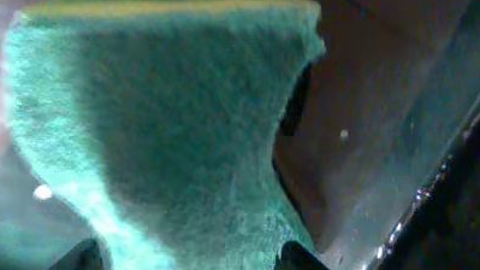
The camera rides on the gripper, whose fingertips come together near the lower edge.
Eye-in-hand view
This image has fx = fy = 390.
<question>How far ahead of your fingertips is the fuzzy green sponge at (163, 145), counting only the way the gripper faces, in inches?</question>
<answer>Around 0.3 inches to go.</answer>
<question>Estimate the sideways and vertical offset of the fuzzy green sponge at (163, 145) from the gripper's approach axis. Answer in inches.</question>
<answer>You'd move 0.2 inches to the left and 1.1 inches up.</answer>
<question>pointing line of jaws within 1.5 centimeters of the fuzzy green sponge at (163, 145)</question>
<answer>Nope.</answer>
